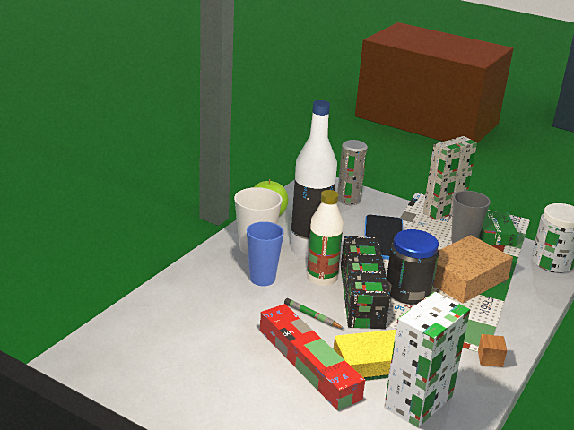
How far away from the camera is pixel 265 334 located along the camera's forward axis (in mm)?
1343

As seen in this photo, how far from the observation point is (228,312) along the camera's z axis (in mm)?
1398

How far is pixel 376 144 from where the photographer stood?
3.67 meters

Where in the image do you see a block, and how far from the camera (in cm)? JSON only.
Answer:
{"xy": [491, 350], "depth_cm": 129.5}

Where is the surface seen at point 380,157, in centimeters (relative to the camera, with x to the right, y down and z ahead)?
(40.8, -25.2, 356.1)

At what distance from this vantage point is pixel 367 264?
4.682ft

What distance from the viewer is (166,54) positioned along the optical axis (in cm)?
458.8

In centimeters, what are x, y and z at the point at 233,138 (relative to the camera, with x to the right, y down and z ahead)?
(-23.8, -34.2, 364.5)

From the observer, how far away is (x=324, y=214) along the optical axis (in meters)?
1.42

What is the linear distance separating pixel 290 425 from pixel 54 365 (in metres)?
0.38

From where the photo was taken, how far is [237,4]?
18.242ft

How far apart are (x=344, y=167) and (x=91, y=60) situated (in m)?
3.05

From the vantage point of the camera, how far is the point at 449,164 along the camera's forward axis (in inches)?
65.42

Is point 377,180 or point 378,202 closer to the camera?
point 378,202

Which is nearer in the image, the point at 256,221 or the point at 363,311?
the point at 363,311

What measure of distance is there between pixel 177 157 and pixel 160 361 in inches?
88.04

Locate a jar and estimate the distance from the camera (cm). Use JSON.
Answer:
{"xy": [555, 239], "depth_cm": 153.0}

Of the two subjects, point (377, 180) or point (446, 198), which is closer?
point (446, 198)

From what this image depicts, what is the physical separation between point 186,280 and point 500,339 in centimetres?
55.5
